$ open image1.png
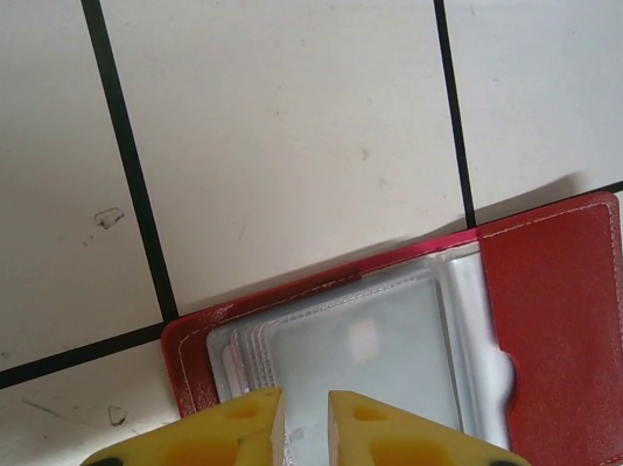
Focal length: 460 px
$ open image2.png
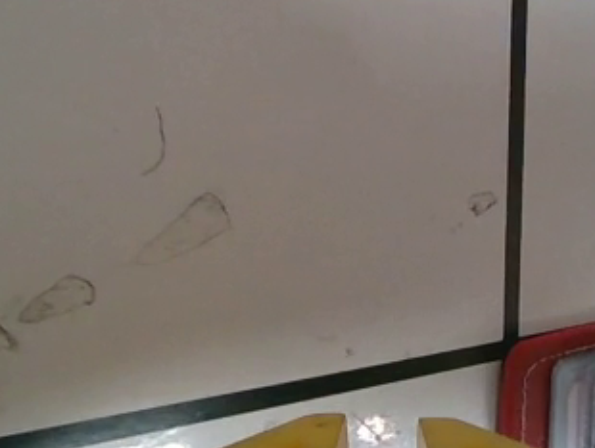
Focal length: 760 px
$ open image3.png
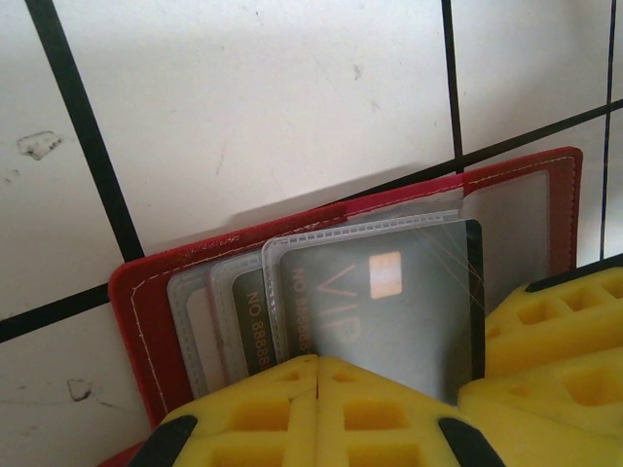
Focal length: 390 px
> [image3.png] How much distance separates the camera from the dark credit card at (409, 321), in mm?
98 millimetres
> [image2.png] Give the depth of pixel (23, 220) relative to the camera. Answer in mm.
111 millimetres
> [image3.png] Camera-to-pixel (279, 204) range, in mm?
94 millimetres
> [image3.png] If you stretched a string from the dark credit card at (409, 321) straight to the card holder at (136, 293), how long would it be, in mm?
64 millimetres
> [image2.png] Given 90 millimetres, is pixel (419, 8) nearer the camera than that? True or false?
false
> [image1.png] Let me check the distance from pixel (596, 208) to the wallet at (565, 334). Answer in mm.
45 millimetres
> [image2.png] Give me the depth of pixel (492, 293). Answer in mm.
148 millimetres
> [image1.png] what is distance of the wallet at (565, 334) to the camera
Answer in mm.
161 millimetres
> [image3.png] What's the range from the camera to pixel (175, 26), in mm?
75 millimetres
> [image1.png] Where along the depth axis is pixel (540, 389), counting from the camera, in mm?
159 millimetres
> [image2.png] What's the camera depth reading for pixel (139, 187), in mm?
117 millimetres
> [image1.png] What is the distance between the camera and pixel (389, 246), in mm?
141 millimetres
